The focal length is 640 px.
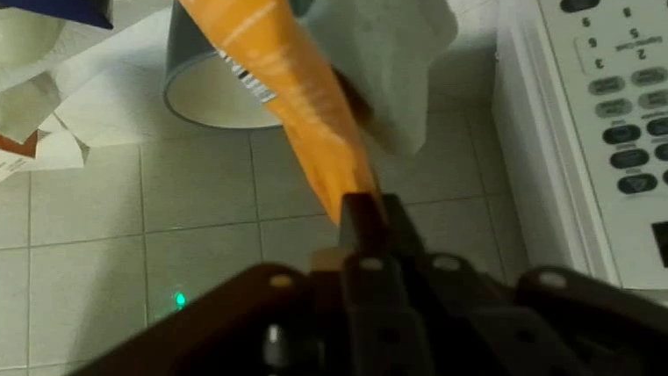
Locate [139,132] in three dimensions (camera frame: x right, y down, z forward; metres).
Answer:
(-0.192, -0.055, 0.615)

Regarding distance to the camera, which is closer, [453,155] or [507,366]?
[507,366]

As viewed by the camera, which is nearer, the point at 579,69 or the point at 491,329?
the point at 491,329

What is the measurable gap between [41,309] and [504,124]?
1.515 feet

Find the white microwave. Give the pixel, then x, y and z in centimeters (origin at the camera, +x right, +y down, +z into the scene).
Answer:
(650, 77), at (14.3, -5.1, 31.3)

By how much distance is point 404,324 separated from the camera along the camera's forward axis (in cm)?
10.3

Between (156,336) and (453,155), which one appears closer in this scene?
(156,336)

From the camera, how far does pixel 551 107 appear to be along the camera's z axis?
32.6 centimetres

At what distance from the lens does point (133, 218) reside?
2.039 feet

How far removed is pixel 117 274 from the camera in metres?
0.608

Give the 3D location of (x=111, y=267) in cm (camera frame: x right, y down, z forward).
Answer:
(-21.7, 7.8, 61.0)

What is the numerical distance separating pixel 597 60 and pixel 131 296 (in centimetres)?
45.6

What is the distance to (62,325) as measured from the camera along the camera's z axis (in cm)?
59.6

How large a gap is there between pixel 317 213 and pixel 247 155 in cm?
9.1

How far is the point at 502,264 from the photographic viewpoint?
1.997ft

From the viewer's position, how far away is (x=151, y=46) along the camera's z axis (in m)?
0.460

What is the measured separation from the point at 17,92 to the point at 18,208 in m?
0.244

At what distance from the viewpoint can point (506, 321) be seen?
106 millimetres
